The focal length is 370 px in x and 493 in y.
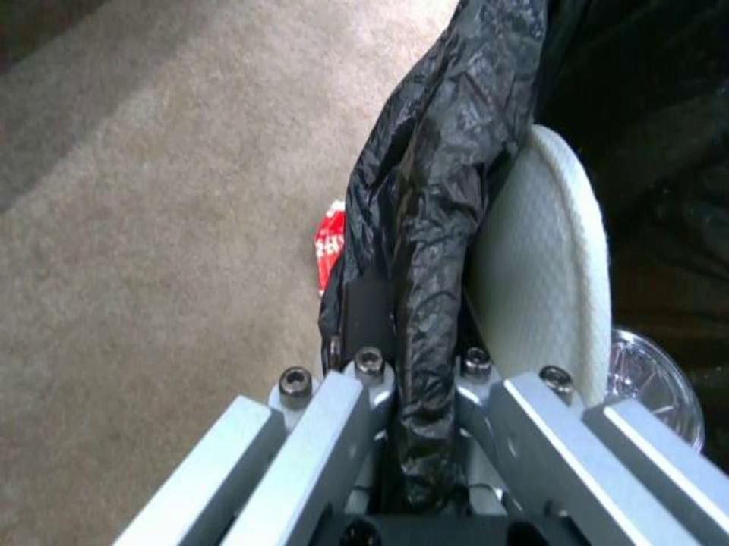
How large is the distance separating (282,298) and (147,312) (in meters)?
0.155

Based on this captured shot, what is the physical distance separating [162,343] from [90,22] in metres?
0.431

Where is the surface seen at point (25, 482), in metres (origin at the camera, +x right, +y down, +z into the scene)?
(-0.309, 0.145, 0.338)

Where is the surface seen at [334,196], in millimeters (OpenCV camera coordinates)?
(-44, -86, 573)

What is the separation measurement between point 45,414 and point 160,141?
29.6 centimetres

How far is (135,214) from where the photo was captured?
1.552ft

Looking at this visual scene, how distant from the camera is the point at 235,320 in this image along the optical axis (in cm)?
45.7

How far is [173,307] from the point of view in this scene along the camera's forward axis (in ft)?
1.447

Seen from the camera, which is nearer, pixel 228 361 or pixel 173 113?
pixel 228 361

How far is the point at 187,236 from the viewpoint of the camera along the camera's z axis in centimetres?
48.2

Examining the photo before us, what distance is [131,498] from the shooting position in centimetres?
35.7

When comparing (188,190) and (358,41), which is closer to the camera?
(188,190)

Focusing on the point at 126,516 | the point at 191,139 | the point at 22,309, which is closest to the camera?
the point at 126,516

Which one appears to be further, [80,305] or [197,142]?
[197,142]

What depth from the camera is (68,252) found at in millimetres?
430

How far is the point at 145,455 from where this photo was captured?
14.73 inches

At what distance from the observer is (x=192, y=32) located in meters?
0.620

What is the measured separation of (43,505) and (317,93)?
21.45 inches

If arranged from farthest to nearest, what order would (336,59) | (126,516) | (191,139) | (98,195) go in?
(336,59) > (191,139) > (98,195) > (126,516)

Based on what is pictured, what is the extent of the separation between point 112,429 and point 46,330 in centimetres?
11.2

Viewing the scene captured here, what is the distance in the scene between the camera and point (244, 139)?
568 millimetres

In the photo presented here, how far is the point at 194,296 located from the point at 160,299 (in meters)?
0.037

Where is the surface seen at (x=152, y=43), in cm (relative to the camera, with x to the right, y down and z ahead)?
(-33.7, -27.4, 59.2)
